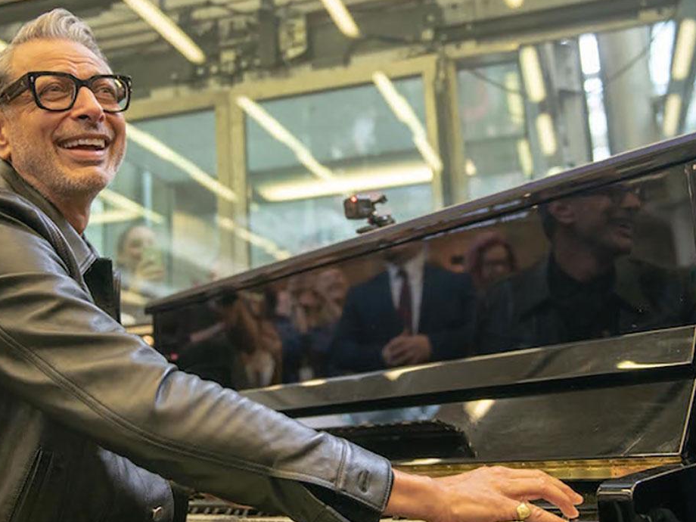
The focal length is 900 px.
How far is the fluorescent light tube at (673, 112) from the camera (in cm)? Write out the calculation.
Endpoints: (674, 93), (669, 136)
Physical size ≈ 19.8 cm
Apparent size = √((674 - 669)² + (136 - 93)²) = 43 px
Distance = focal length · physical size / apparent size = 900 · 19.8 / 43 = 414.4 cm
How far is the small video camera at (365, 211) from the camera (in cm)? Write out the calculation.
Endpoints: (343, 214), (387, 200)
Physical size ≈ 13.8 cm
Apparent size = √((387 - 343)² + (214 - 200)²) = 46 px
Distance = focal length · physical size / apparent size = 900 · 13.8 / 46 = 270.0 cm
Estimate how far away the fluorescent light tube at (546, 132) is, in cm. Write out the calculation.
Endpoints: (542, 113), (550, 156)
Physical size ≈ 21.3 cm
Apparent size = √((550 - 542)² + (156 - 113)²) = 44 px
Distance = focal length · physical size / apparent size = 900 · 21.3 / 44 = 435.7 cm
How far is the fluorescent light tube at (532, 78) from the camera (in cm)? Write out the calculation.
Endpoints: (525, 46), (538, 103)
Physical size ≈ 28.2 cm
Apparent size = √((538 - 525)² + (103 - 46)²) = 58 px
Distance = focal length · physical size / apparent size = 900 · 28.2 / 58 = 437.6 cm
